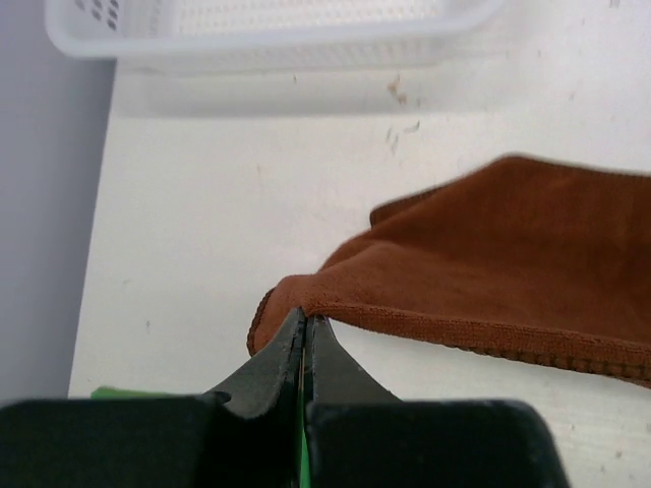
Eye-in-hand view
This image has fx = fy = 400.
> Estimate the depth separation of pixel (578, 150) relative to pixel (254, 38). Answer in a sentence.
Pixel (578, 150) sits 44 mm further back.
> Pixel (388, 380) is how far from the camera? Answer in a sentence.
It's roughly 325 mm from the lens.
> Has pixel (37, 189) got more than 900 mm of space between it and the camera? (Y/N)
N
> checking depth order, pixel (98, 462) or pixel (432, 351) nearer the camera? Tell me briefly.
Pixel (98, 462).
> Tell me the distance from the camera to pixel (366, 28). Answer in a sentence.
That's 249 mm.
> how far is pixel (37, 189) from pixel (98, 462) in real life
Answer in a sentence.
It comes to 454 mm.
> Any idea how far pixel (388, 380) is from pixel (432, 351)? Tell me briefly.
Approximately 44 mm.
